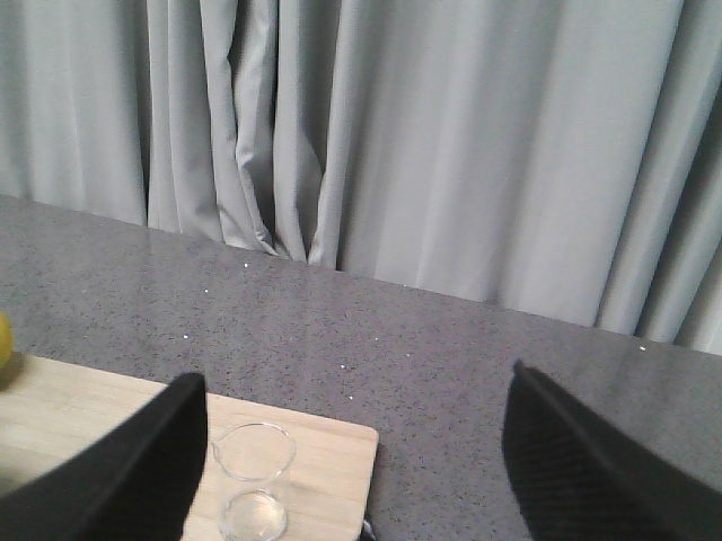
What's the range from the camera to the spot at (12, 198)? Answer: The depth is 32.5 inches.
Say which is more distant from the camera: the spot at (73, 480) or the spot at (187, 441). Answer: That's the spot at (187, 441).
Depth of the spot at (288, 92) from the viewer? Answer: It's about 26.2 inches away.
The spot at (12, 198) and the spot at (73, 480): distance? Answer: It comes to 35.5 inches.
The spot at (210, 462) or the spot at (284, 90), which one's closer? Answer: The spot at (210, 462).
